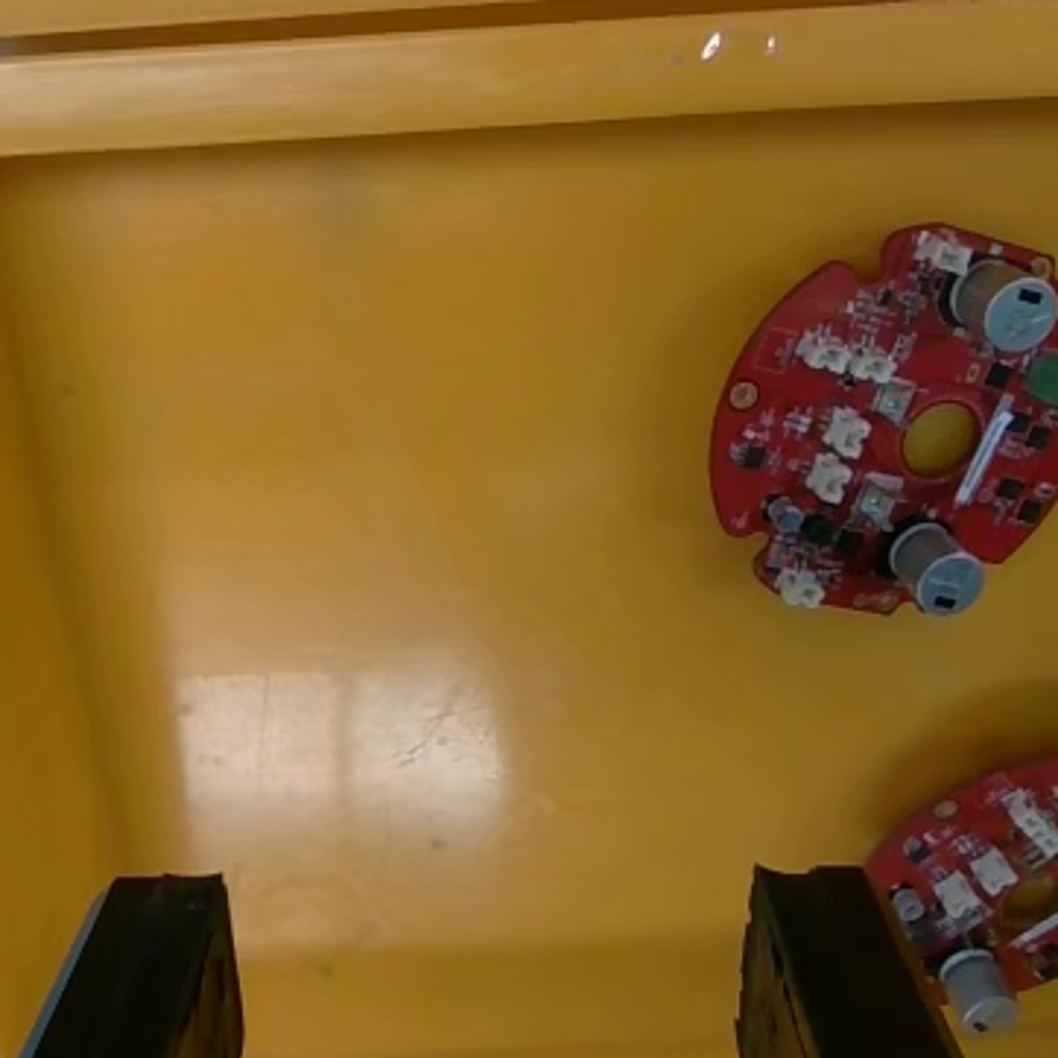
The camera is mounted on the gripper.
[request] Would cropping away the left half of the photo leave the grey cylinder at pixel 1006,308 in it?
A) yes
B) no
[reply] A
[request] If a pan meant to centre the grey cylinder at pixel 1006,308 went the wrong way, which edge of the view would the grey cylinder at pixel 1006,308 drift toward, right or left?
A) right
B) left
[reply] A
